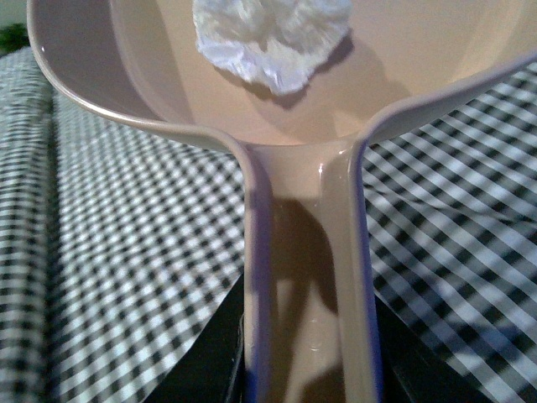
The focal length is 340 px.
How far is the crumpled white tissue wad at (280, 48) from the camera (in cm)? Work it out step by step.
True size: about 6.7 cm
Endpoints: (197, 48), (335, 48)
Size in pixels = 335 - 197 = 138 px
Distance = focal length * true size / size in pixels = 340 * 6.7 / 138 = 16.5 cm
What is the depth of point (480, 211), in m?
0.263
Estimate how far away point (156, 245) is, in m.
0.369
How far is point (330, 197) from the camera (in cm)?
9.0
